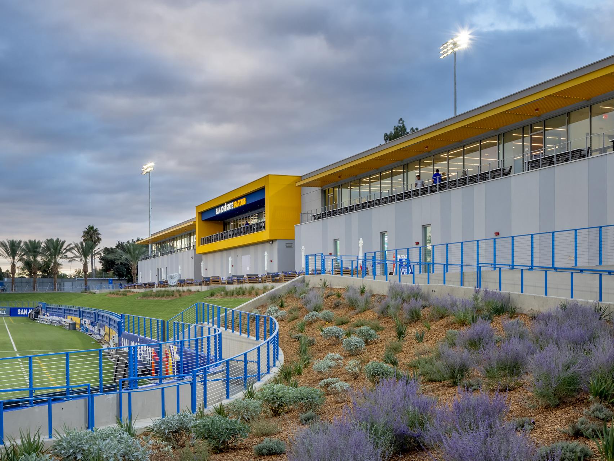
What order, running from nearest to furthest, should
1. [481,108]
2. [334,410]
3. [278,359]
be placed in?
[334,410] → [278,359] → [481,108]

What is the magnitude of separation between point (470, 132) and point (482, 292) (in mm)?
14433

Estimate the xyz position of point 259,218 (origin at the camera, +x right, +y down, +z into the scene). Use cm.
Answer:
(-439, -110, 5507)

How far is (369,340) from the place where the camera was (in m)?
16.3

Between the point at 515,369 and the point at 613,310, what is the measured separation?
460 cm

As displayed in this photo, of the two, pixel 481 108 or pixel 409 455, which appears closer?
pixel 409 455

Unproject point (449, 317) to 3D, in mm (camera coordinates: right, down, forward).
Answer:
(3919, 2395, 16605)

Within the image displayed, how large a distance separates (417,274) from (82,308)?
26.6m

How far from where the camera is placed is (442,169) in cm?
3336

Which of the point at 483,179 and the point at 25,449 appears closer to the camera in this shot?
the point at 25,449

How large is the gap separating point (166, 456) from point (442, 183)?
82.3 ft

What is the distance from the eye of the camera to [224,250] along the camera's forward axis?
60427mm

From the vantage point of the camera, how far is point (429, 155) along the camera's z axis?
34411 mm

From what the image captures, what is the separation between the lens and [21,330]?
130 ft

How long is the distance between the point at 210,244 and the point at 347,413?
182 ft

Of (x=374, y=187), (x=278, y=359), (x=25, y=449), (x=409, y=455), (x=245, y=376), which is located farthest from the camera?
(x=374, y=187)

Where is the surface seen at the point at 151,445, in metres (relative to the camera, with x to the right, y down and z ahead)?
(-2.38, 3.29, 9.17)

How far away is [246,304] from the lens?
1104 inches

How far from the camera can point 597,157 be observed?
21.8 metres

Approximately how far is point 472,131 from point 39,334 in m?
28.1

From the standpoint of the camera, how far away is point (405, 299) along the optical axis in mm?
19982

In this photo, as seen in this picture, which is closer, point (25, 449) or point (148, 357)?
point (25, 449)

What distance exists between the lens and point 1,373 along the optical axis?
2229 centimetres
